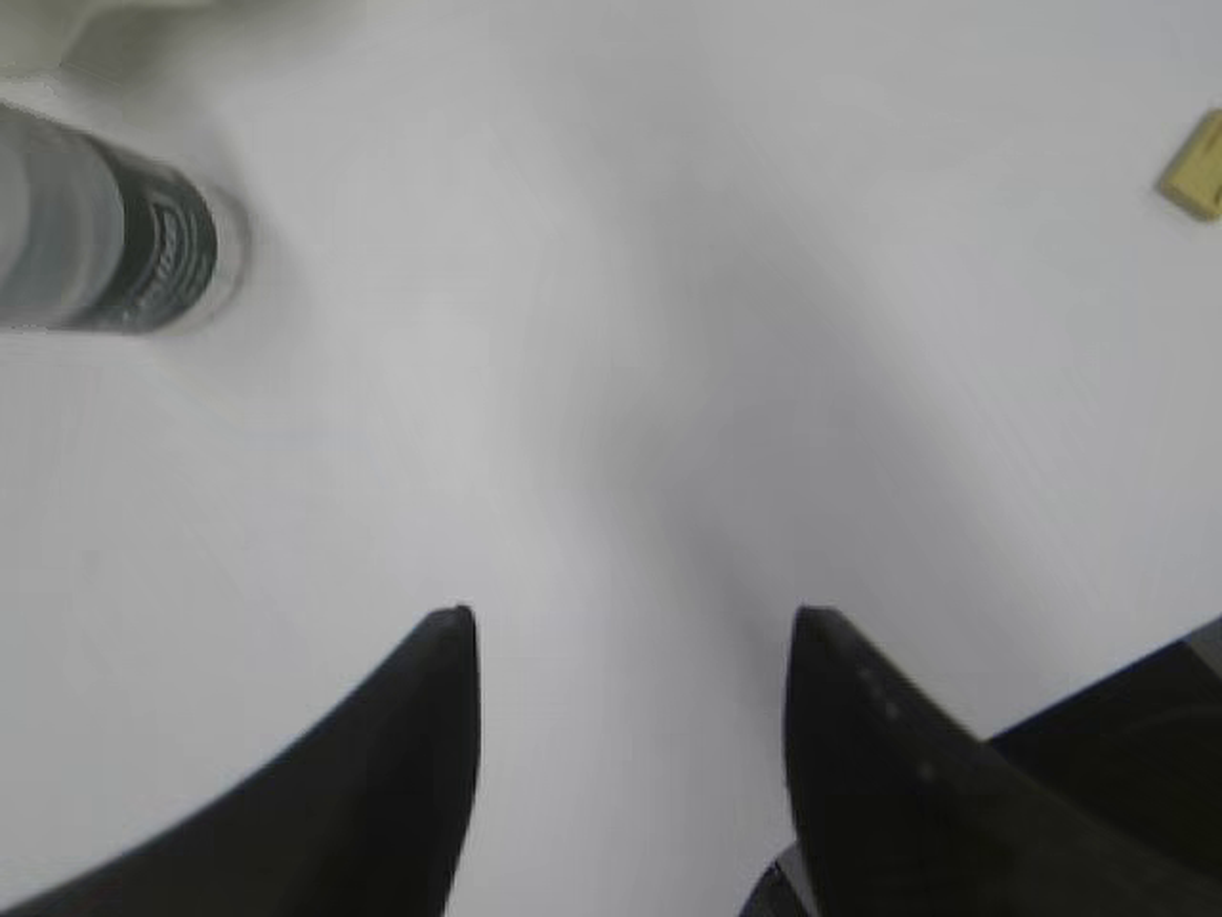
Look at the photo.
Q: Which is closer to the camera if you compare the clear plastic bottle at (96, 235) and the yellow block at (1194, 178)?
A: The clear plastic bottle, it seems.
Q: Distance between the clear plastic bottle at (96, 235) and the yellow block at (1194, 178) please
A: I get 322mm.
